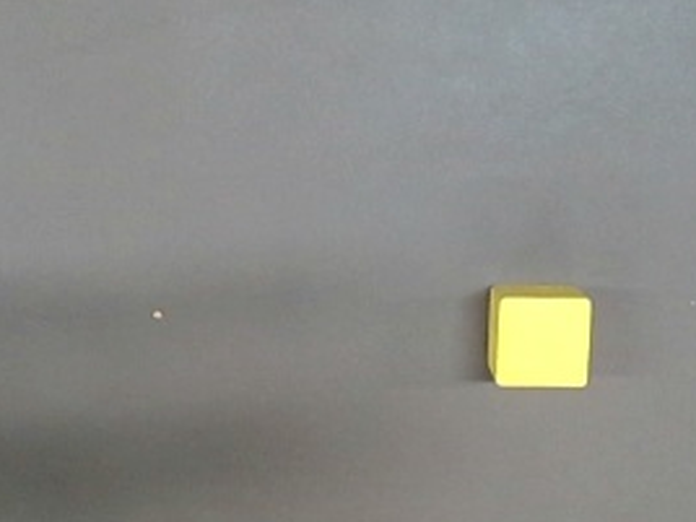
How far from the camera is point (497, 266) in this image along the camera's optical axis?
584 mm

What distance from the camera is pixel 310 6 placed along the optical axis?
1.866 feet

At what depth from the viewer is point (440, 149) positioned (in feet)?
1.890

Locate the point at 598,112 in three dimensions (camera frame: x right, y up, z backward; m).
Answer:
(0.142, 0.084, -0.569)

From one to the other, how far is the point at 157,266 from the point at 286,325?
0.275 feet

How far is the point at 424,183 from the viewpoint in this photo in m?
0.579

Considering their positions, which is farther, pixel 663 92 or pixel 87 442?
pixel 87 442

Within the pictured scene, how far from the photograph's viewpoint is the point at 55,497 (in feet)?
2.023

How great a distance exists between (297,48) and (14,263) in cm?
21.0

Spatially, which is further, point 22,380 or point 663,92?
point 22,380

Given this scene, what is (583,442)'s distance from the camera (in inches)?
23.43

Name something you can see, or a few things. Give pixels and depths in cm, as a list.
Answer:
- block (538, 338): 54.6 cm

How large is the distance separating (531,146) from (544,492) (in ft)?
0.678

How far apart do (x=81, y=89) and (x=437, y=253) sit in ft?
0.739

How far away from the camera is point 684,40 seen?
0.561m

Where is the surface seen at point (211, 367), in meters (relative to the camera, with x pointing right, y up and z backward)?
(-0.081, -0.064, -0.601)

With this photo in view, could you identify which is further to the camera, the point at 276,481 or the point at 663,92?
the point at 276,481

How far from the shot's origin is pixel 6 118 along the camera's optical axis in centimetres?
58.6
